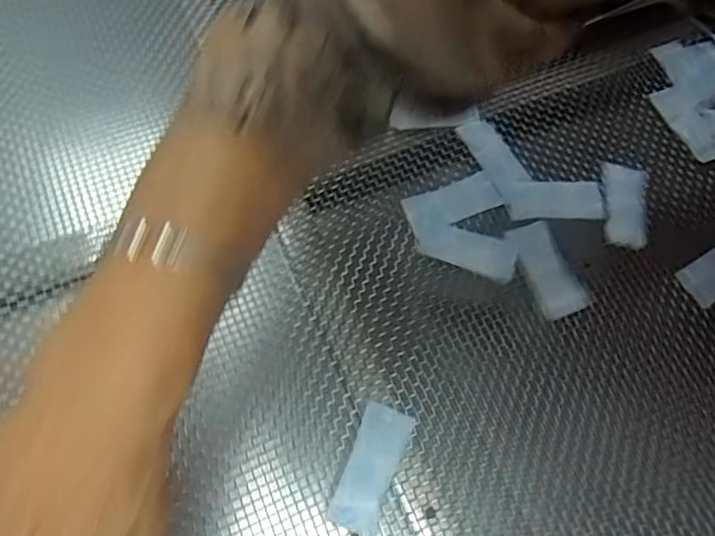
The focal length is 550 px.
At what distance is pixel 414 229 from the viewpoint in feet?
1.265

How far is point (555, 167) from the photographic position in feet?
1.369

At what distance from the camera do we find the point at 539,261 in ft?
1.247

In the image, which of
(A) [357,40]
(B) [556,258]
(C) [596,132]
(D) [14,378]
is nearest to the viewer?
(A) [357,40]

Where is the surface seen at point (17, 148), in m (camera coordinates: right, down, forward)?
(-0.420, -0.148, 0.678)

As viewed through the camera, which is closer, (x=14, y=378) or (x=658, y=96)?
(x=14, y=378)

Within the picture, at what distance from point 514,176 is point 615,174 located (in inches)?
3.11

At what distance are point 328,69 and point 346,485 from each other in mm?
218

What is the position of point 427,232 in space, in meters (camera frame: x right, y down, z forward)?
(0.048, -0.024, 0.378)

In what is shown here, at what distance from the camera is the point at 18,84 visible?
0.659m

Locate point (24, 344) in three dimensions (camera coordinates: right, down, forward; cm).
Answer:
(-19.9, 4.6, 33.0)

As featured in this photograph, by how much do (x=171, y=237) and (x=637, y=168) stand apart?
1.170 feet

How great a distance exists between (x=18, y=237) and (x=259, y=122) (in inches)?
21.05

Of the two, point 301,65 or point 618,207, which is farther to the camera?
point 618,207

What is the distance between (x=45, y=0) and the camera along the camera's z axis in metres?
0.617

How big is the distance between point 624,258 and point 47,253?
596mm

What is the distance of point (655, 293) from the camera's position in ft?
1.255

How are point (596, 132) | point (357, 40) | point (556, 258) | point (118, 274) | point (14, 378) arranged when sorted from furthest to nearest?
point (596, 132) → point (556, 258) → point (14, 378) → point (357, 40) → point (118, 274)

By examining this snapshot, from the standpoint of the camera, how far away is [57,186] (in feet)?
2.139

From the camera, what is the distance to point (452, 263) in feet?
1.227

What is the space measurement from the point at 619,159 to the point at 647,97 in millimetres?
65

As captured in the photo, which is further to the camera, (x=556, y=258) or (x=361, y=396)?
(x=556, y=258)

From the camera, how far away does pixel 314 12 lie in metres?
0.229
